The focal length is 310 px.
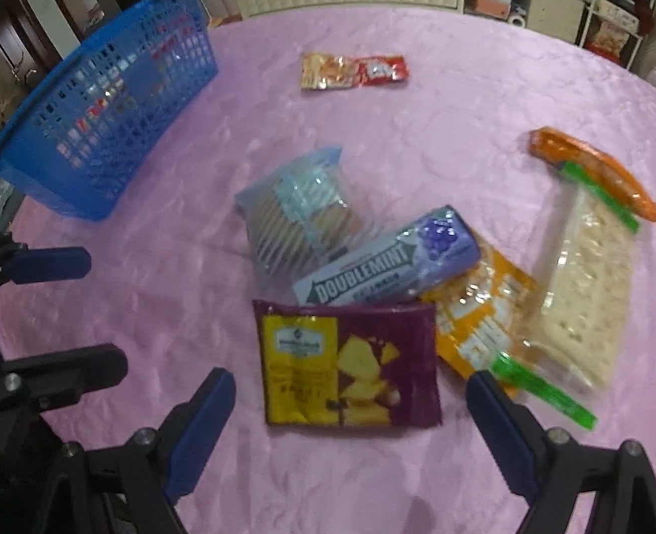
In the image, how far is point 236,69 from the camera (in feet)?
0.887

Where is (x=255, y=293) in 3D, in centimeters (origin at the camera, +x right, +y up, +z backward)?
(-3.7, -1.3, -15.4)

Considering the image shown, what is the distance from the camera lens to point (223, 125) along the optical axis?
0.732 ft

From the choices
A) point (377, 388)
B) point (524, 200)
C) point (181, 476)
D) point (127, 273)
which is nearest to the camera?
point (181, 476)

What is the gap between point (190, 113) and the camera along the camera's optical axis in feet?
0.806

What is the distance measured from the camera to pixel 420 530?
0.091 metres

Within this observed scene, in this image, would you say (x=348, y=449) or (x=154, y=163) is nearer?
(x=348, y=449)

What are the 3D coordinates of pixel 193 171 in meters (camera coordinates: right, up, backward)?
(-0.100, 0.071, -0.205)

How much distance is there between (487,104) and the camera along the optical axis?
0.616 feet

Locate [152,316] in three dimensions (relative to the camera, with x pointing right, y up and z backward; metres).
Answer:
(-0.106, -0.028, -0.160)

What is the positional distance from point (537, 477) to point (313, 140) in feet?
0.684

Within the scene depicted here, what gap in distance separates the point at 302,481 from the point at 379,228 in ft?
0.421

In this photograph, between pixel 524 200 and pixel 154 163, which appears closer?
pixel 524 200

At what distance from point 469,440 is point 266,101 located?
27.0 centimetres

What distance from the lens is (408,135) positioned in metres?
0.183

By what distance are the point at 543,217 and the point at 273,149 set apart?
0.578 ft

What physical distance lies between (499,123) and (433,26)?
19.1 centimetres

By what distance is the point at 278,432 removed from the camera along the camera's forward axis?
0.401ft

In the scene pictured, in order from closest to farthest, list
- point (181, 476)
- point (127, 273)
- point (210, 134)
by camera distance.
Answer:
point (181, 476) < point (127, 273) < point (210, 134)

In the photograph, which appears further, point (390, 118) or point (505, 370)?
point (390, 118)

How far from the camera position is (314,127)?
200 mm

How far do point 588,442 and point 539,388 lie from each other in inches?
1.77

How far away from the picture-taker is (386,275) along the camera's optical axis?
0.404 feet
